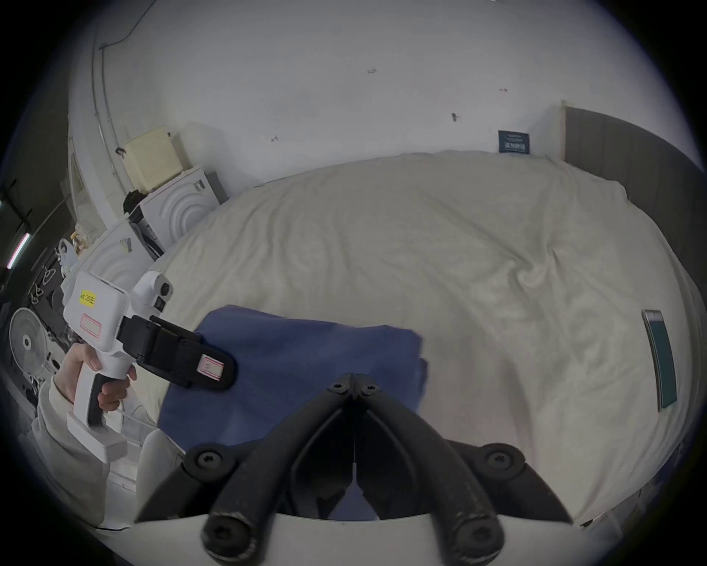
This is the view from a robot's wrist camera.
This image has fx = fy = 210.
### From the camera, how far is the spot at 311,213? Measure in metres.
0.508

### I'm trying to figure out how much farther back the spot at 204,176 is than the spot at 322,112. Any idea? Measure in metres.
0.271

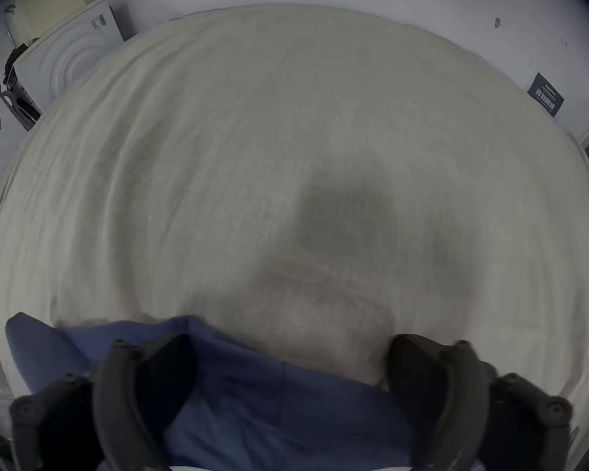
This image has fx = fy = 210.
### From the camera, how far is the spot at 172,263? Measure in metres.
0.111

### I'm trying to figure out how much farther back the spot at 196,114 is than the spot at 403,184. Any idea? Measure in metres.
0.030

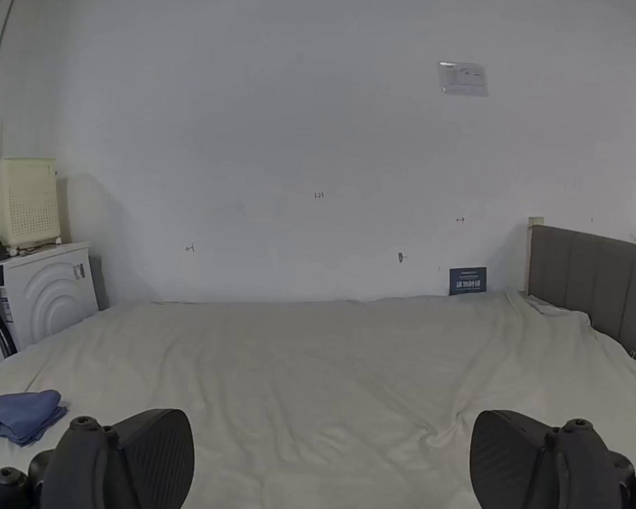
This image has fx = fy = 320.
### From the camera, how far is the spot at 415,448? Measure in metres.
0.465

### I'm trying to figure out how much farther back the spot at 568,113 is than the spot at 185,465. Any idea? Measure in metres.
1.024

